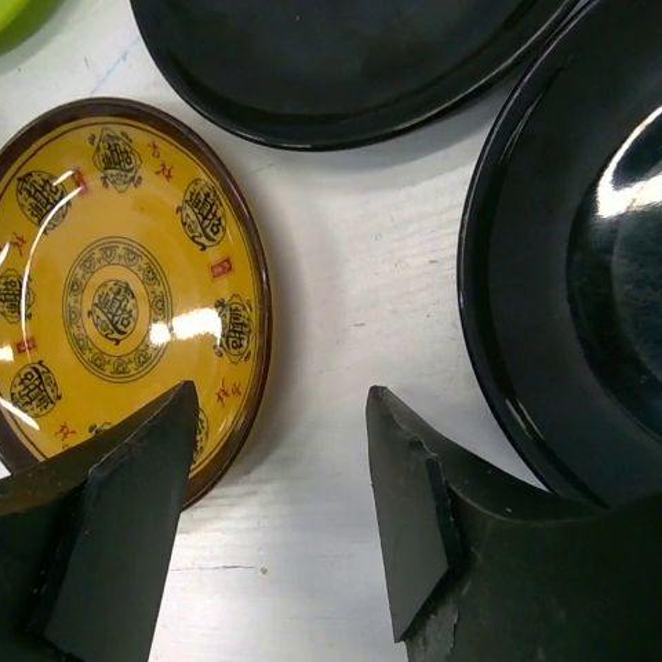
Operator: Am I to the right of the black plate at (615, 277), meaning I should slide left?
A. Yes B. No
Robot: B.
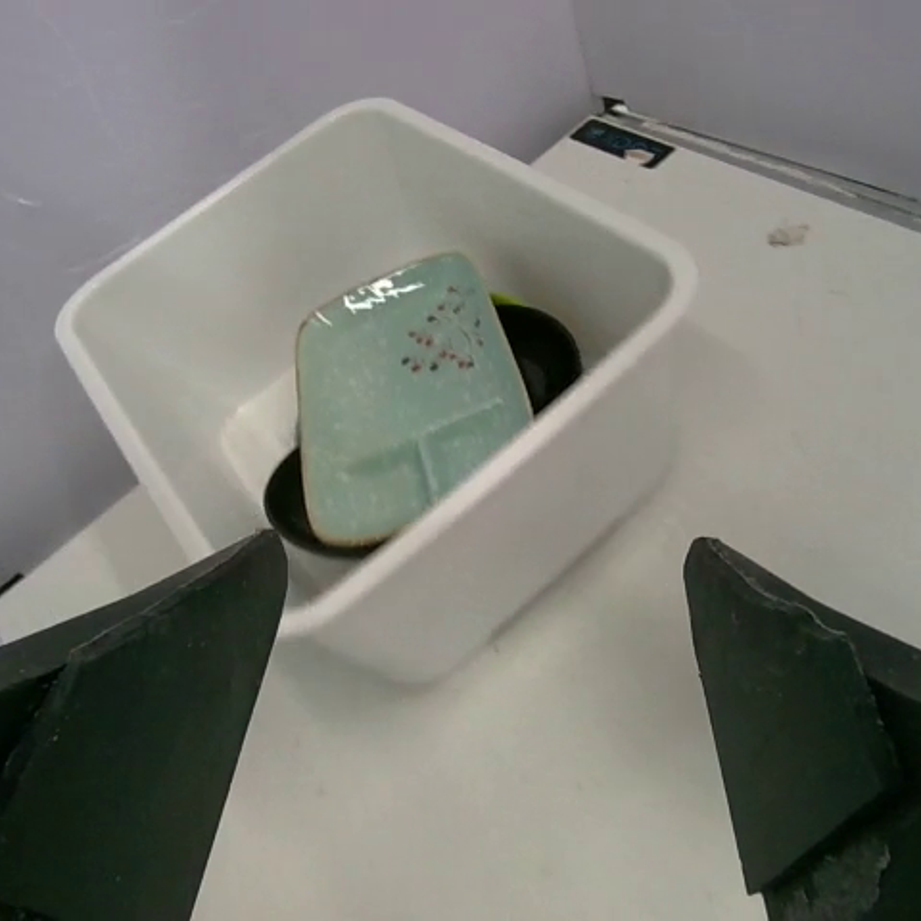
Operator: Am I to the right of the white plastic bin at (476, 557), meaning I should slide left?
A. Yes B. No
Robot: A.
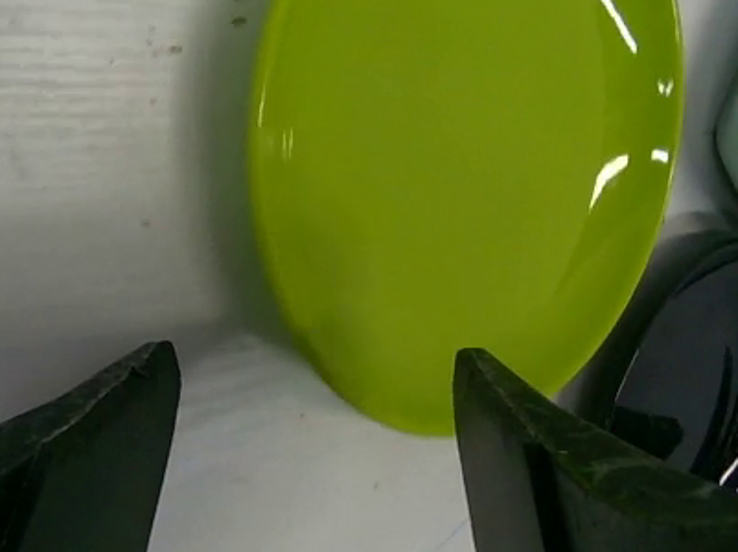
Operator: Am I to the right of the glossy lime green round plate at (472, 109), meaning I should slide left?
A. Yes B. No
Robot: B.
